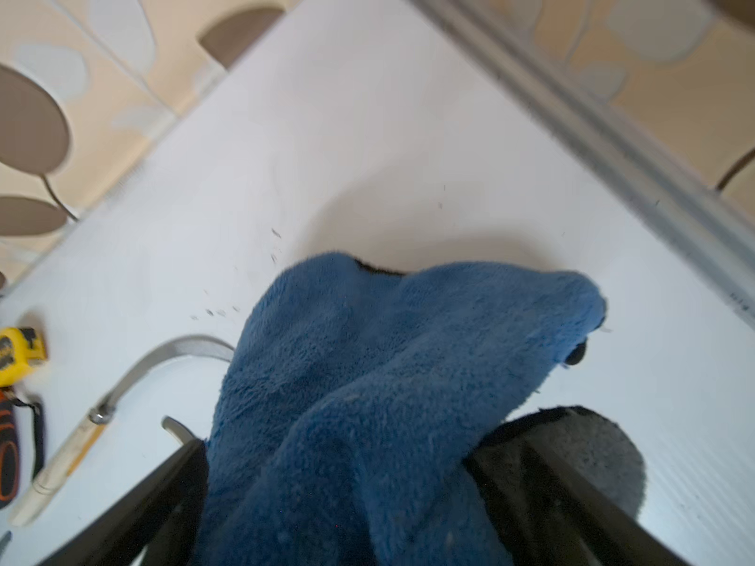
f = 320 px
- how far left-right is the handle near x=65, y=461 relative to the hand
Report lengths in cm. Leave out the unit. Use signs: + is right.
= -30.2
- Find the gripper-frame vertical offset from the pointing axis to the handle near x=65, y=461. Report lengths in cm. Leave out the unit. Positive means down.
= 21.2
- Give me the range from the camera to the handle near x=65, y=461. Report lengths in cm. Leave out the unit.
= 32.2
